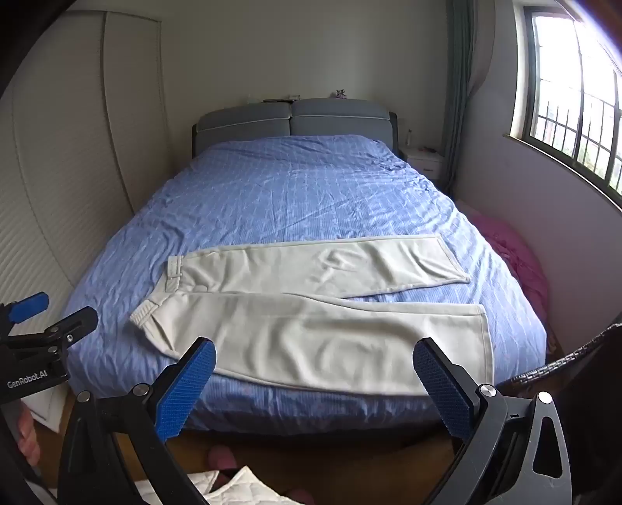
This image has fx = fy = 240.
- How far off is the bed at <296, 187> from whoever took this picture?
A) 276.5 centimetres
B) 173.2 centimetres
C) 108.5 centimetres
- C
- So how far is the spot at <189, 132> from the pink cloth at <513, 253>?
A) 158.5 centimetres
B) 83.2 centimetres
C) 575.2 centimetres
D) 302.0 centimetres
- D
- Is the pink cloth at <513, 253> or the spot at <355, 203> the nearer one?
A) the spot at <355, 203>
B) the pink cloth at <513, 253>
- A
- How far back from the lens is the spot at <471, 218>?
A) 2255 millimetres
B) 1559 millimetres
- B
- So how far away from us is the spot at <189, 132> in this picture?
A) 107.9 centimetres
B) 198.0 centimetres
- B
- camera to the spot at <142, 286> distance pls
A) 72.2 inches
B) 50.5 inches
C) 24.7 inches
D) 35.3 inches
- C
